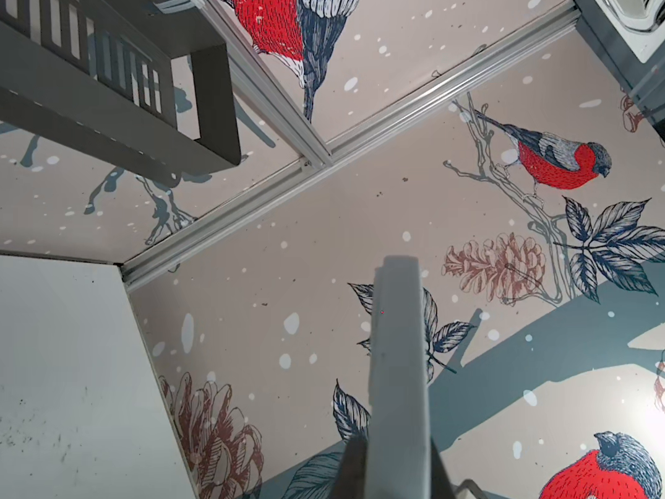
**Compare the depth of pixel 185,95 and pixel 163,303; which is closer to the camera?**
pixel 185,95

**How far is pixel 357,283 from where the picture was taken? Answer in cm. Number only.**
74.9

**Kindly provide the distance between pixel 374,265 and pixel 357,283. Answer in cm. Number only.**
4.3

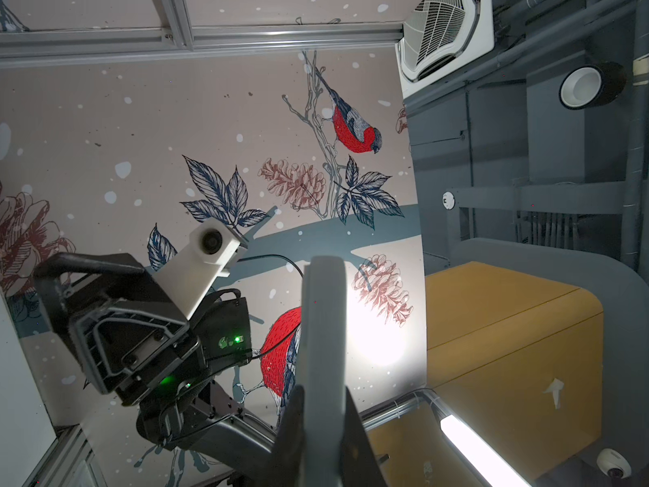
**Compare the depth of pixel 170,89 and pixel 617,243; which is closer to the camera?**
pixel 170,89

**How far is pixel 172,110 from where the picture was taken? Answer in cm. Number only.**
58.3

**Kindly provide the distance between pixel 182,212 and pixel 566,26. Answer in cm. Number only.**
199.3

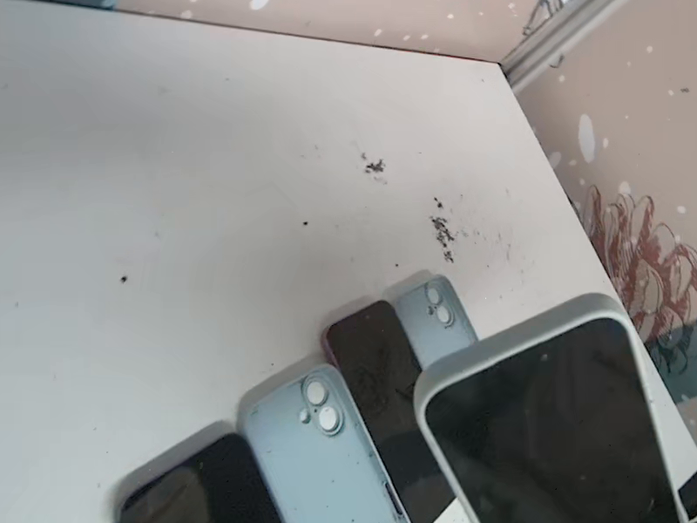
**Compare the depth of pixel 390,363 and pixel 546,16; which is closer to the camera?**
pixel 390,363

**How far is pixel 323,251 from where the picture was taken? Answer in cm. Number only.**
48.9

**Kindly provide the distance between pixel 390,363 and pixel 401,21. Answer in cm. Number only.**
38.1

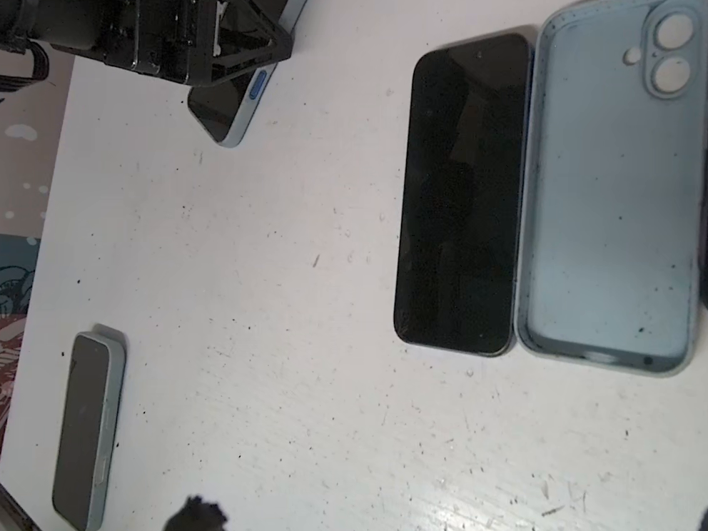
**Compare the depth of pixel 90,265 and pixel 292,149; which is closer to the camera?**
pixel 292,149

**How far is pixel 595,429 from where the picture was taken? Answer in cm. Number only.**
18.7

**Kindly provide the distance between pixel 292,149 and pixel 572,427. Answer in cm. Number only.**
24.2

